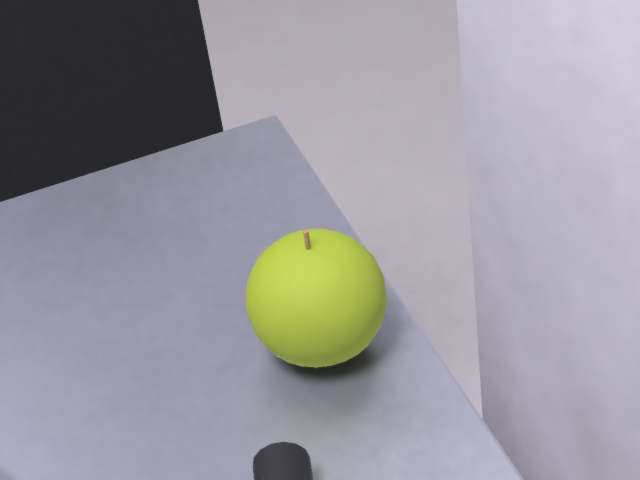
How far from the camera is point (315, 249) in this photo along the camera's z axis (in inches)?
25.07

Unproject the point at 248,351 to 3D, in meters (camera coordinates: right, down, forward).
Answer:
(-0.034, 0.054, 0.679)

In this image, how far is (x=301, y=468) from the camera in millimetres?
588

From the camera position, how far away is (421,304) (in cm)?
191.3

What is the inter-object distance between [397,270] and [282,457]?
4.557 feet

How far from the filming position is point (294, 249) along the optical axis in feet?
2.096

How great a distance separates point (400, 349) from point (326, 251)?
0.066 meters

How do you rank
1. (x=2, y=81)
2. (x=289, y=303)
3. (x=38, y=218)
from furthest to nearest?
(x=2, y=81)
(x=38, y=218)
(x=289, y=303)

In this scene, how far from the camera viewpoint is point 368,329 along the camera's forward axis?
0.639 meters

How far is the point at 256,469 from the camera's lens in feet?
1.949

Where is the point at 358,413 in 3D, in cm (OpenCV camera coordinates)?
(1.7, 7.9, 63.9)

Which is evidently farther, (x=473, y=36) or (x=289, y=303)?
(x=473, y=36)

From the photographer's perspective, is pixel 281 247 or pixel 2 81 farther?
pixel 2 81

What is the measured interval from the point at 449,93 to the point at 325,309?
1703 millimetres

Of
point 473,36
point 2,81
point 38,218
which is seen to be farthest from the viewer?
point 2,81

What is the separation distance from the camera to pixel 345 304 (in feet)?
2.058

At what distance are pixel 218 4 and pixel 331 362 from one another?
2031 millimetres

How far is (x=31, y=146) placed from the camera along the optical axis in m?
1.024

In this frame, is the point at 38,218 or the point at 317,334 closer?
the point at 317,334

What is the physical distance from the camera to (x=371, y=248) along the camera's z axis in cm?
201.6

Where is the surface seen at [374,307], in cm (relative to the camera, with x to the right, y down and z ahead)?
(2.5, 3.1, 63.8)

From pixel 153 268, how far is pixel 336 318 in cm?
14.5

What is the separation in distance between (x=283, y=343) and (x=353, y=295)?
0.039m
